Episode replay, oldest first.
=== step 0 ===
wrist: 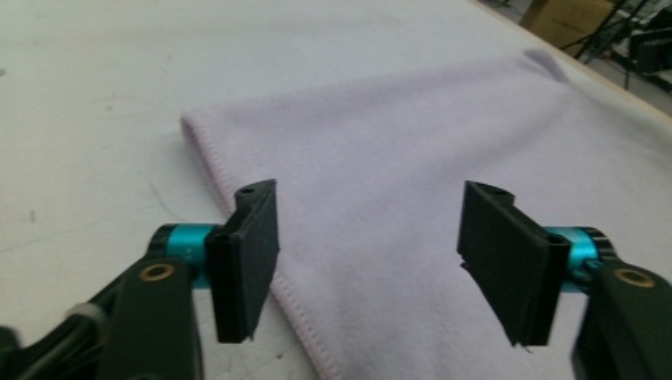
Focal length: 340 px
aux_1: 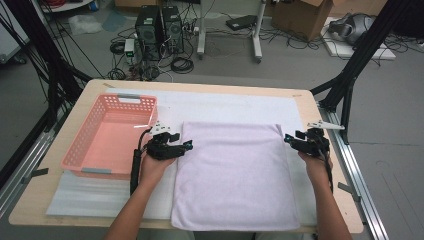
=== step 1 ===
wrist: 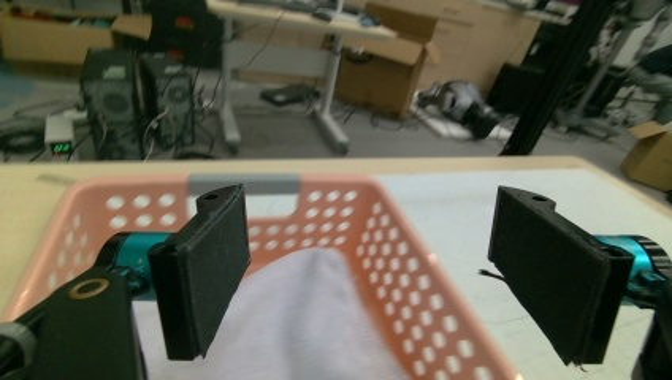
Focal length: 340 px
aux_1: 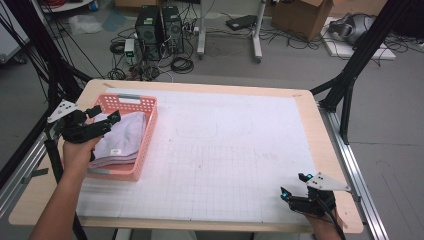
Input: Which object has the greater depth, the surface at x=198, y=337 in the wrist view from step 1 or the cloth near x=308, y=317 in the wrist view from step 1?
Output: My answer is the cloth near x=308, y=317 in the wrist view from step 1.
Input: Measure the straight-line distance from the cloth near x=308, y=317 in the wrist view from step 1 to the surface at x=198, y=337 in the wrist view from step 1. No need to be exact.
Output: They're about 7in apart.
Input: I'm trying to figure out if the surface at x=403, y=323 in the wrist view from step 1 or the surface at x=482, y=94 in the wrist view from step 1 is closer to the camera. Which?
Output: The surface at x=403, y=323 in the wrist view from step 1 sits closer.
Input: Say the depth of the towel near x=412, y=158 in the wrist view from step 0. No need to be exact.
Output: Its depth is about 8in.
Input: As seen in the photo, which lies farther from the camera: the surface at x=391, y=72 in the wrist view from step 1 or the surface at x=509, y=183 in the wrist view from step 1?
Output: The surface at x=391, y=72 in the wrist view from step 1 is further away.
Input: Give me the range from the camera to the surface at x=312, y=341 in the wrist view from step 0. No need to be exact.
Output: I'd estimate 5in.
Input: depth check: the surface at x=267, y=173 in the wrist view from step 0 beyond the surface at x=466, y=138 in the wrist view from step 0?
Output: No.
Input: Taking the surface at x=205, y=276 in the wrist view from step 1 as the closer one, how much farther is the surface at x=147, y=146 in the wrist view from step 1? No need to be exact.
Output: Just about 57in.
